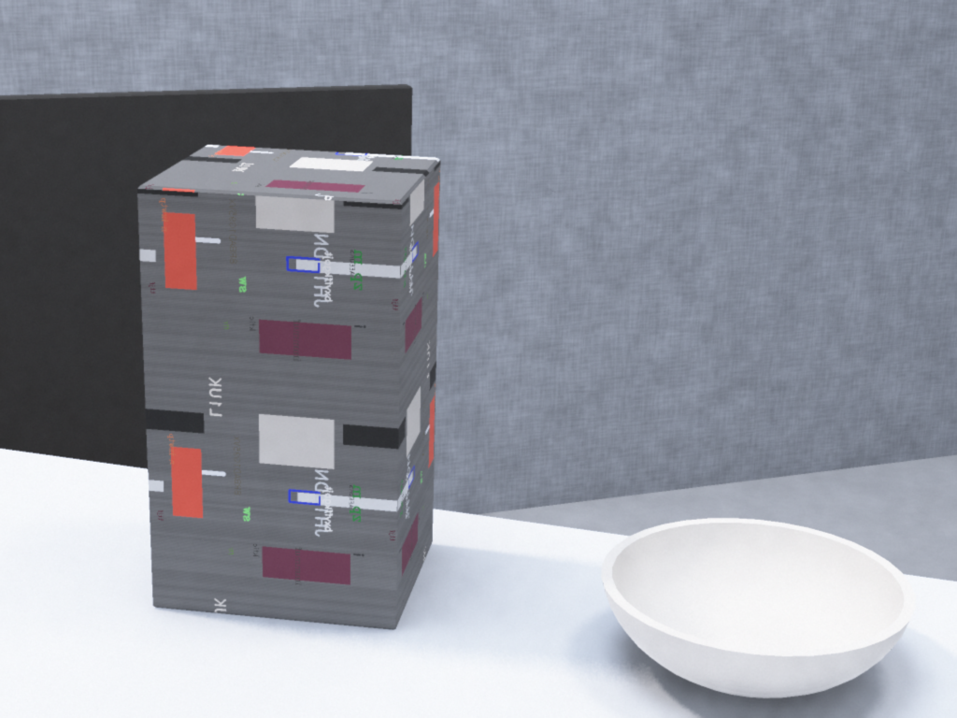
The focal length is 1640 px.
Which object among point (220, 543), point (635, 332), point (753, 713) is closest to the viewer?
point (753, 713)

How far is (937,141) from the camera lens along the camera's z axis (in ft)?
11.193

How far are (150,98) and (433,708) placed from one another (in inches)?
18.68

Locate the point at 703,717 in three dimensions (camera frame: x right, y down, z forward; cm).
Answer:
(5.8, 9.3, 42.4)

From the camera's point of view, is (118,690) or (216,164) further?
(216,164)

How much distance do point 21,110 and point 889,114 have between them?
9.152ft

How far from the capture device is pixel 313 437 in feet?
1.475

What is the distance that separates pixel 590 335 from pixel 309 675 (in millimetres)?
2836

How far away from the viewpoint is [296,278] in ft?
1.431

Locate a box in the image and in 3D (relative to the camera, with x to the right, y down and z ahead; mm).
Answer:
(290, 380), at (-51, 6, 446)

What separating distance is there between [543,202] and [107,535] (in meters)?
2.651

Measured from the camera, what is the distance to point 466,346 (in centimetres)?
317.1

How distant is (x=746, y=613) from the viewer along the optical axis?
472 millimetres

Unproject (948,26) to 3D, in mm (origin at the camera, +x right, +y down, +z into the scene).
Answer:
(954, -675, 3336)

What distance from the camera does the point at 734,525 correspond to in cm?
48.3

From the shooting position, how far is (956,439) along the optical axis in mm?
3672

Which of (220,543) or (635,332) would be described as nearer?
(220,543)

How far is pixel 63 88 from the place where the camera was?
2759 millimetres
